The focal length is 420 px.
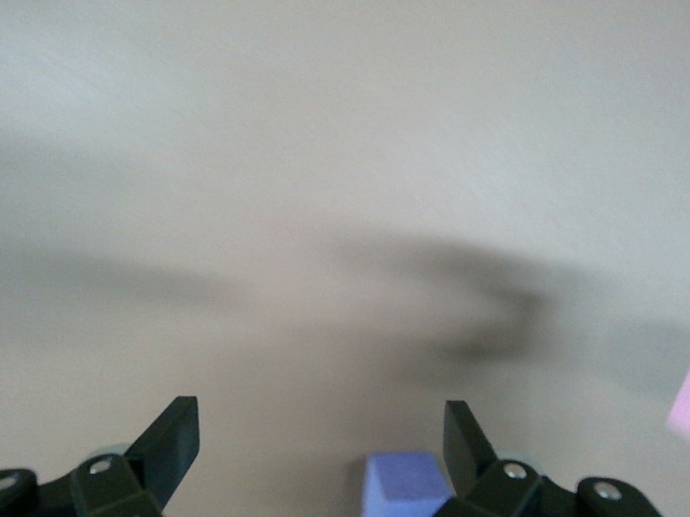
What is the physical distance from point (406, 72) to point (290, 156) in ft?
0.360

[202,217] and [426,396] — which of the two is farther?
[426,396]

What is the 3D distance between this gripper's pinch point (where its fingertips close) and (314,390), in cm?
20.2

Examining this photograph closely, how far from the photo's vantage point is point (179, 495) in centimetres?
36.2

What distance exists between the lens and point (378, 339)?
14.16 inches

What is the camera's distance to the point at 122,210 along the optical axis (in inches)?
12.10

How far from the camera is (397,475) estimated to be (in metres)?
0.352

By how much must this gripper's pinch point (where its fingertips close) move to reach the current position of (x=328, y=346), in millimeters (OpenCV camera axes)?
(-7, 8, 190)

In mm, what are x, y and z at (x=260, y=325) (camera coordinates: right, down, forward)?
(-72, 51, 341)

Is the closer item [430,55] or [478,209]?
[430,55]

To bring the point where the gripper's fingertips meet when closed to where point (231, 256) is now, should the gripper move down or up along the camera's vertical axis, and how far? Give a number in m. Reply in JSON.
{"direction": "up", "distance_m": 0.067}

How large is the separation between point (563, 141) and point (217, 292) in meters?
0.311

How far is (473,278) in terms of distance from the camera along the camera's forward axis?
361 millimetres

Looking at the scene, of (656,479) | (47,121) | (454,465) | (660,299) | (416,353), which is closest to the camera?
(454,465)

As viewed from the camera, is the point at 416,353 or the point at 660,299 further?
the point at 660,299

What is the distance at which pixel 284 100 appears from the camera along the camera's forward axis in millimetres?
309

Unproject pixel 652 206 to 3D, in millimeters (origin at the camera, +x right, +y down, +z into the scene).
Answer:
(274, -51, 373)

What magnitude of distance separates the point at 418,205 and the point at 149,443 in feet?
0.884

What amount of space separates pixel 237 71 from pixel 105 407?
0.284 meters

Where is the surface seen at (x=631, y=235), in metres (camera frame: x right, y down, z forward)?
(0.256, -0.025, 0.376)

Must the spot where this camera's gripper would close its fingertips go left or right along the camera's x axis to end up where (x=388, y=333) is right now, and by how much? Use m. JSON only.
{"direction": "right", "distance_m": 0.045}

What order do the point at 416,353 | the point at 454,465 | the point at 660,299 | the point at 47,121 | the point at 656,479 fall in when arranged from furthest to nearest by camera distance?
1. the point at 656,479
2. the point at 660,299
3. the point at 416,353
4. the point at 47,121
5. the point at 454,465

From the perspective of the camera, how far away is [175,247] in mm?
318

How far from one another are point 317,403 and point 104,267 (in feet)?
0.668

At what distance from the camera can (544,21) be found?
0.325 m

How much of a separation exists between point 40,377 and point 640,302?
1.721ft

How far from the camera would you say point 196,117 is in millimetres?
302
